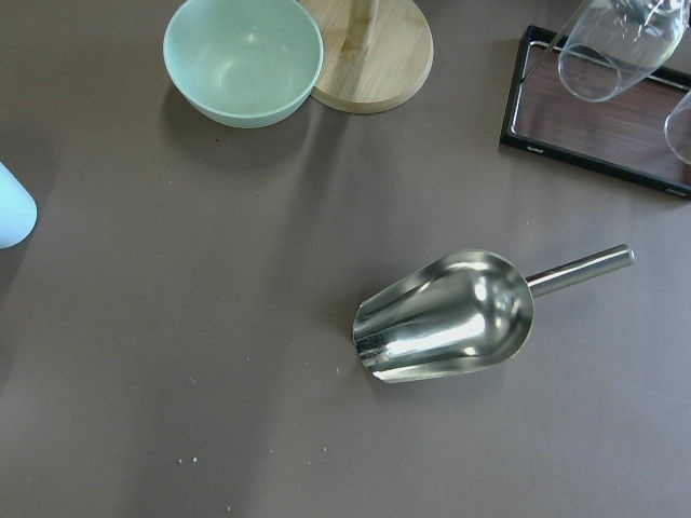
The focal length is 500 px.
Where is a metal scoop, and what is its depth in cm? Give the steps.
Location: (457, 317)
Endpoints: (360, 355), (628, 247)
Span in the image = √((628 - 360)² + (355 - 247)²) = 289 px
Real span ≈ 24.0 cm
Distance from the camera = focal length × real span / span in the image = 500 × 24.0 / 289 = 41.5 cm
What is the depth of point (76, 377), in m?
0.400
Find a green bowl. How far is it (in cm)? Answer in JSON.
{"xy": [243, 58], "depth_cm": 47.7}
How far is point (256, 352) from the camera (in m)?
0.420
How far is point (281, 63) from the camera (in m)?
0.472
